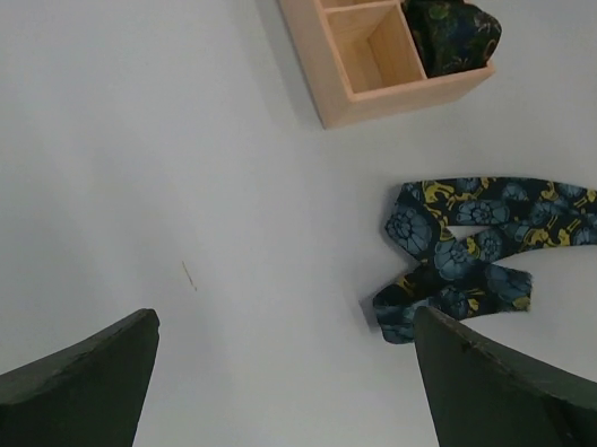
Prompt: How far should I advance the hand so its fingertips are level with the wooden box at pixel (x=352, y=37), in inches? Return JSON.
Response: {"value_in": 14.0}

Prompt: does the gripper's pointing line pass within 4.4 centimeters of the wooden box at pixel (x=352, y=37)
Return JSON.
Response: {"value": false}

